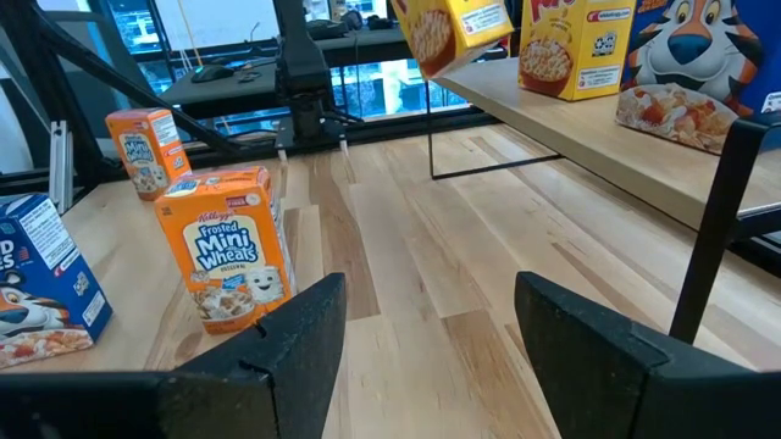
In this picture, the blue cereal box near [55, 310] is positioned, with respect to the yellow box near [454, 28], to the left.
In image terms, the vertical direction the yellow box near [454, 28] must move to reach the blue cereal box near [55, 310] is down.
